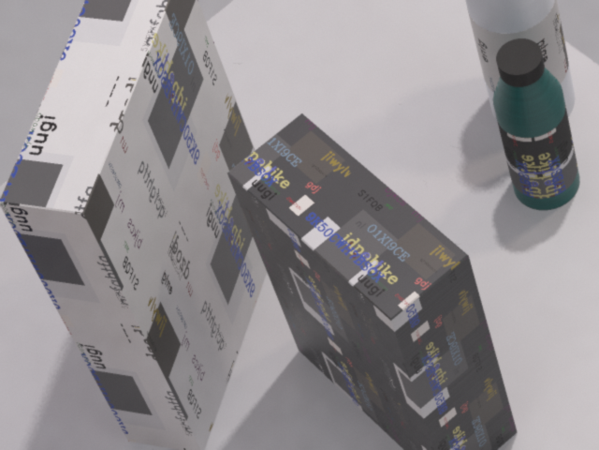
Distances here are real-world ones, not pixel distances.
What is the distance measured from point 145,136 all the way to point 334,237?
0.131m

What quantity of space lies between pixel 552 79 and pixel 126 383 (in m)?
0.342

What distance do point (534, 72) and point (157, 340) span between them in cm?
29.8

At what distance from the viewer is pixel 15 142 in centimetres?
293.3

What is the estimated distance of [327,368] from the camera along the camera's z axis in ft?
5.196

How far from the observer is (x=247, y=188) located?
144.0 centimetres

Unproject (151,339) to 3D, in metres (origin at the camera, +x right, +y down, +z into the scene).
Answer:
(-0.092, 0.071, 1.479)

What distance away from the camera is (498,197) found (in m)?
1.656

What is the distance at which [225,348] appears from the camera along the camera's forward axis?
5.256ft

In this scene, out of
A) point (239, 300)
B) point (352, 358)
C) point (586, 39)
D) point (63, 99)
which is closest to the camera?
point (63, 99)

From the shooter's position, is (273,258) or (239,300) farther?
(239,300)

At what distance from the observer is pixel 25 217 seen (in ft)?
4.539

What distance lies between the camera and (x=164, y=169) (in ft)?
4.804

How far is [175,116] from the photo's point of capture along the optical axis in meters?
1.471

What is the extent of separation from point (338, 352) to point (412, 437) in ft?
0.236

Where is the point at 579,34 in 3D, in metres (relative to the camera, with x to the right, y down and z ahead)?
(0.335, -0.227, 2.842)

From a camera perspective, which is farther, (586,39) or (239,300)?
(586,39)
